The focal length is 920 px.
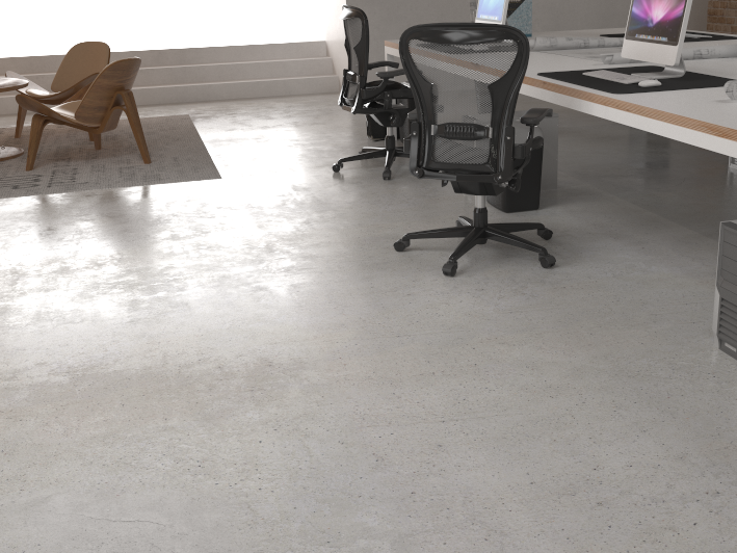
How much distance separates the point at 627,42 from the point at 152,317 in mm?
2612

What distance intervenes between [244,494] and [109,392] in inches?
33.4

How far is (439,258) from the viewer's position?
14.2ft

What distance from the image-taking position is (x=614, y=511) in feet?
7.54

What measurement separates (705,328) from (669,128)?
76 cm

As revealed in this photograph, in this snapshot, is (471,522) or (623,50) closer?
(471,522)

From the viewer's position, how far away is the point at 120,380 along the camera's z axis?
318 centimetres

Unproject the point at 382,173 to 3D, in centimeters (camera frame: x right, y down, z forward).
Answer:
(9, -69, 612)

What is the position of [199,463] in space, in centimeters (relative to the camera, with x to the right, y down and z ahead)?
(-48, 53, 264)

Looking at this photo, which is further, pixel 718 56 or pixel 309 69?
pixel 309 69

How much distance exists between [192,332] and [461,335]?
1030 mm

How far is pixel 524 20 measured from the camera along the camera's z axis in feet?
22.4

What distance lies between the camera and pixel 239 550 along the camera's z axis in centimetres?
223

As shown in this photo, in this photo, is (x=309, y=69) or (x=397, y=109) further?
(x=309, y=69)

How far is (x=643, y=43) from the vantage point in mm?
4314

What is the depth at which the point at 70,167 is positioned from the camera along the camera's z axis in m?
6.67

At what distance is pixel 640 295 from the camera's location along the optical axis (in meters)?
3.73

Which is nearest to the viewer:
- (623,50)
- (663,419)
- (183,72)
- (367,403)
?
(663,419)

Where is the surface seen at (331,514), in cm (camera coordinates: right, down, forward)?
(-9, 60, 236)

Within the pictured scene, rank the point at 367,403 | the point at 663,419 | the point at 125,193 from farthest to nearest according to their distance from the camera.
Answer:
1. the point at 125,193
2. the point at 367,403
3. the point at 663,419

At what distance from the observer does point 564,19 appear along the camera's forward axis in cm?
997

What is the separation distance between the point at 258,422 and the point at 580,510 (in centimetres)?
103

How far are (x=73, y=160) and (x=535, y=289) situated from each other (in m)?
4.31
